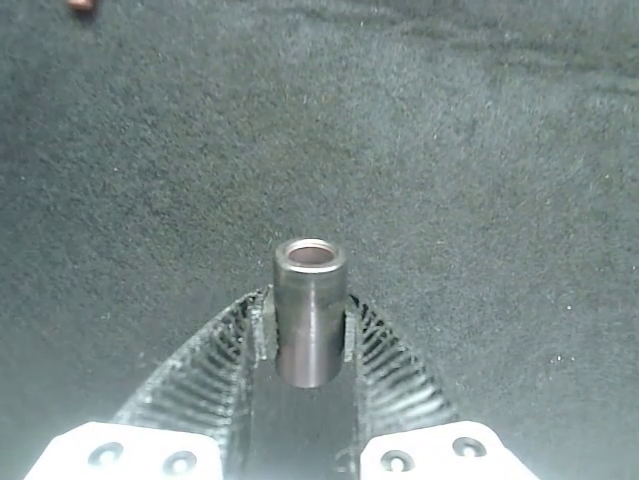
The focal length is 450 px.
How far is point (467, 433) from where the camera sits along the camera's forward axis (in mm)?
78

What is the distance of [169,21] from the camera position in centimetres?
16.8

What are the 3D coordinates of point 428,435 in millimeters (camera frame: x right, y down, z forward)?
(19, 35, 78)

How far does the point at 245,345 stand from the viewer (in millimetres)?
105

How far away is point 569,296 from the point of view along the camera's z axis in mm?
170

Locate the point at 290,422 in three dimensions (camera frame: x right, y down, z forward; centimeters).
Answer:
(-1.0, 7.1, 17.2)

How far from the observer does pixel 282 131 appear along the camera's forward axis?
0.168m

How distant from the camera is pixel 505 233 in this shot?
16.9cm

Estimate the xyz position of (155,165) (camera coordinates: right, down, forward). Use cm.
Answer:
(-6.0, -2.5, 17.1)

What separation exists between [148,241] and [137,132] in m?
0.041

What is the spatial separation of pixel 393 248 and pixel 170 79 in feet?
0.341

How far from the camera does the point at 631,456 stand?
0.559 ft

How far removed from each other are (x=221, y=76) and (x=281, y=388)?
118mm

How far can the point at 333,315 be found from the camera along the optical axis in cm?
11.6

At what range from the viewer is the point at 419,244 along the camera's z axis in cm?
16.9

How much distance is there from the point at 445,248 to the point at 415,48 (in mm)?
74

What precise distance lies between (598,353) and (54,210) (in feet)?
0.693

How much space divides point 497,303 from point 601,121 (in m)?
0.077
